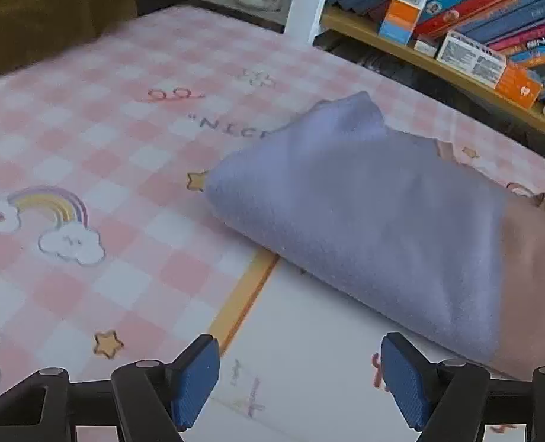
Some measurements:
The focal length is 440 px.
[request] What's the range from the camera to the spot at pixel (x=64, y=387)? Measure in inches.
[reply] 3.3 inches
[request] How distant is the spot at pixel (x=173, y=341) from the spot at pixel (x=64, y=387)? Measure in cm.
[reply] 13.9 centimeters
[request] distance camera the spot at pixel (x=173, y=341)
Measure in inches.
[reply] 8.6 inches
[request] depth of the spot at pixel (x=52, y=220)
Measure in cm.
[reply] 25.9 centimeters
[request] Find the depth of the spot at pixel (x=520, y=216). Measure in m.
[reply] 0.340 meters
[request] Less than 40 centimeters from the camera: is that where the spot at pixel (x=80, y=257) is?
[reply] Yes
